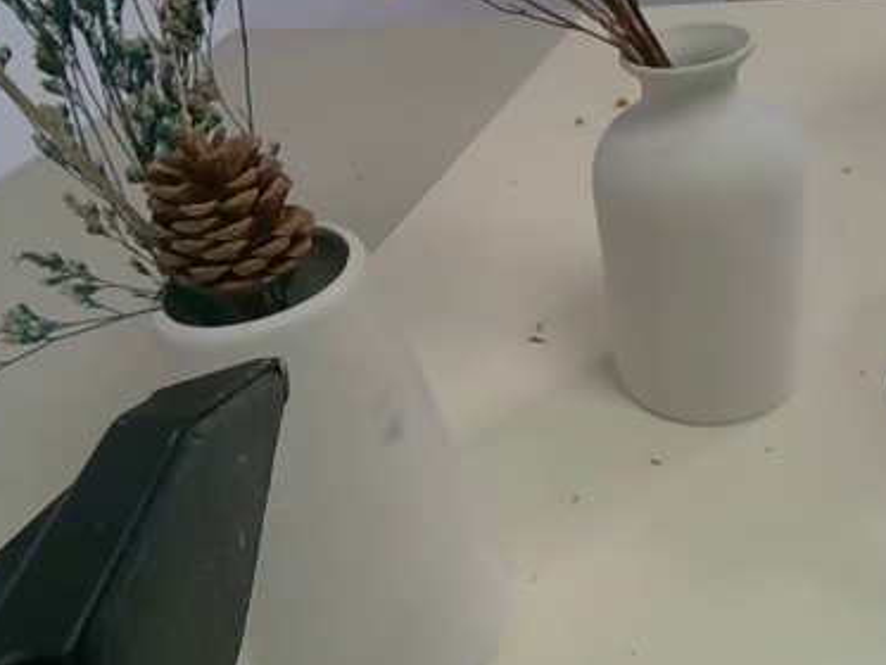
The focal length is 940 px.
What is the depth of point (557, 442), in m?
0.372
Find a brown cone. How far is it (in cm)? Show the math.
Pixel: (231, 236)
Endpoints: (183, 135), (260, 288)
Span in pixels = √((260 − 183)² + (288 − 135)²) = 171 px
Real span ≈ 3.8 cm
Distance from the camera = focal length × real span / span in pixels = 940 × 3.8 / 171 = 20.9 cm
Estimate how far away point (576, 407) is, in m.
0.387
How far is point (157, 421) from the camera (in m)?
0.079
